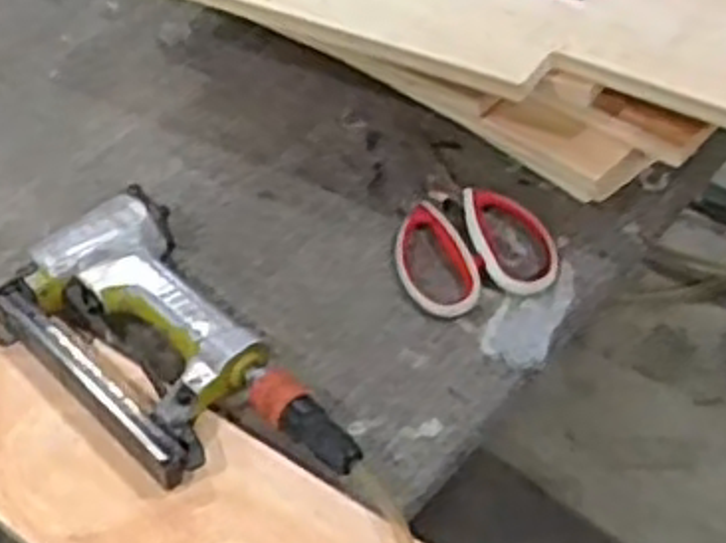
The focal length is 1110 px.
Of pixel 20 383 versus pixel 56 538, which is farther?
pixel 20 383

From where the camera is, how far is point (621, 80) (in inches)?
26.55

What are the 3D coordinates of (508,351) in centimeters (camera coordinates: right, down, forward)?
(8.9, 4.8, 68.5)

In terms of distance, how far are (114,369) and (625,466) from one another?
727mm

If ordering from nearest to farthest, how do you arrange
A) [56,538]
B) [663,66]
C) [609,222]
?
[56,538] < [663,66] < [609,222]

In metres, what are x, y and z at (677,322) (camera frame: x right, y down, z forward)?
(0.371, 0.058, 1.335)

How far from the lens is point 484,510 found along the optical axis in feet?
4.053

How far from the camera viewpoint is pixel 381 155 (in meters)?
0.797

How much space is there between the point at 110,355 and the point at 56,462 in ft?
0.259

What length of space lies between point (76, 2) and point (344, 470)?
541 millimetres

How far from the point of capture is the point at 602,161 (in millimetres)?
725

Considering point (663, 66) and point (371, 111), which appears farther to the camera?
point (371, 111)

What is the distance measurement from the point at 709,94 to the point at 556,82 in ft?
0.305

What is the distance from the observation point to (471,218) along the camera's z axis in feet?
2.446

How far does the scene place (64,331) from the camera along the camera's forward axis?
2.232ft

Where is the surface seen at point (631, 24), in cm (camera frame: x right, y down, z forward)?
(17.1, -15.8, 70.1)

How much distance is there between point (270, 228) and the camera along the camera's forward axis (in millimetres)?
769

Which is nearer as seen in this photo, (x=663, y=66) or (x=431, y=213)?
(x=663, y=66)

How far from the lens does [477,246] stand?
0.734 m

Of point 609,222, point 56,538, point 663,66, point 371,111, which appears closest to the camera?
point 56,538

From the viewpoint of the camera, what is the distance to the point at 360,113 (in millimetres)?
832

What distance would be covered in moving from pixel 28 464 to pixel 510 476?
709 mm

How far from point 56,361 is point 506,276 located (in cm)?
28.8
